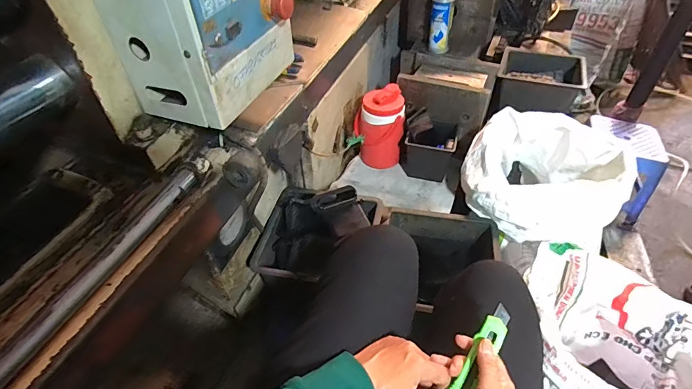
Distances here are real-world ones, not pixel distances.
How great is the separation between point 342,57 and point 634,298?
2.735 ft

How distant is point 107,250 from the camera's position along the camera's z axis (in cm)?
47.2

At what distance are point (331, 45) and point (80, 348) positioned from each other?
2.473ft

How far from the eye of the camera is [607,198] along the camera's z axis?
34.37 inches

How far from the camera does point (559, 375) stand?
66.7 centimetres

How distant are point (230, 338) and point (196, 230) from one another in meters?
0.492

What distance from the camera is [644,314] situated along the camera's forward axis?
2.622 ft

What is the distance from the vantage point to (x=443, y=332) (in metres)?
0.576

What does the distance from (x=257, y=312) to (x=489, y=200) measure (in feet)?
2.081

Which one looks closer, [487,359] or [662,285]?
[487,359]

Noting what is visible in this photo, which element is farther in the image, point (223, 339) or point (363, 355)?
point (223, 339)

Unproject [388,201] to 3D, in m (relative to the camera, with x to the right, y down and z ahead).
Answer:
(0.115, 0.018, 1.035)

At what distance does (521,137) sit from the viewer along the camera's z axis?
1152mm

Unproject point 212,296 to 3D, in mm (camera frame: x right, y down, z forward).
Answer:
(-304, 232, 881)

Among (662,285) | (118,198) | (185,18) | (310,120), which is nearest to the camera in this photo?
(185,18)

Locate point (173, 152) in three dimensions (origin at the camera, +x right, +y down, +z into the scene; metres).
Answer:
(-0.273, -0.066, 0.614)

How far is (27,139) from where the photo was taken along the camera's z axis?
51.1 centimetres

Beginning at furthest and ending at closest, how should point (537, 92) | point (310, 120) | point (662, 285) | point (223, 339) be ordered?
point (662, 285)
point (537, 92)
point (223, 339)
point (310, 120)

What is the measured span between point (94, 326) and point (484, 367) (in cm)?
45.5

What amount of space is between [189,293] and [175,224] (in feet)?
1.425

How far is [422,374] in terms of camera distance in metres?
0.452

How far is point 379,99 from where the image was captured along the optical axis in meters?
0.996

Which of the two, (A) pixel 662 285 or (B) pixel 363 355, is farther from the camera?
(A) pixel 662 285
